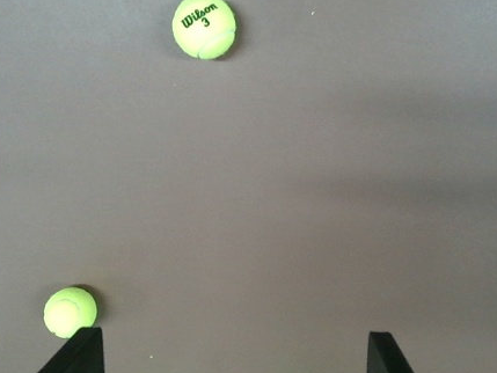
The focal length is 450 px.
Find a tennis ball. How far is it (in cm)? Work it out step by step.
Location: (205, 26)
Opposite edges: (173, 26), (235, 26)
Size in pixels = 235 - 173 = 62 px
True size: about 6.6 cm
Distance from the camera = focal length * true size / size in pixels = 450 * 6.6 / 62 = 47.9 cm
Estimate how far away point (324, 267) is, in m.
0.61
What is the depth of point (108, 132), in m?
0.56
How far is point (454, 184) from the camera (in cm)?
57.3
